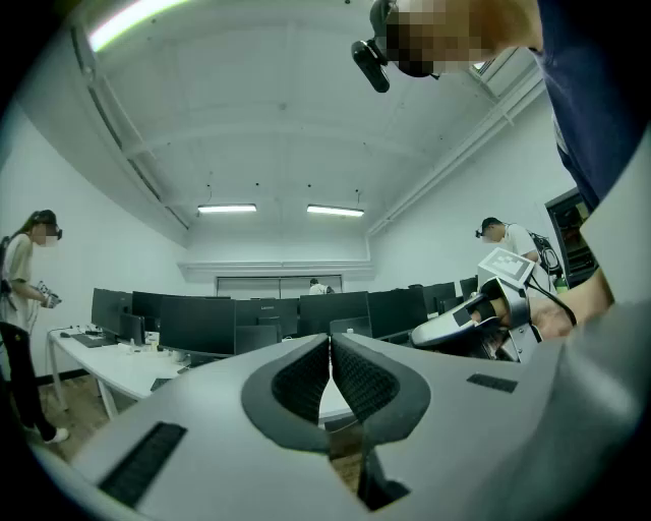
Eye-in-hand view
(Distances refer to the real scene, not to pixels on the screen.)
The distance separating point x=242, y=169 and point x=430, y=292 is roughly 340 cm.
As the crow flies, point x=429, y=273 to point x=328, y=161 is 270 cm.
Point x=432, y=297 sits 147 cm from the camera.
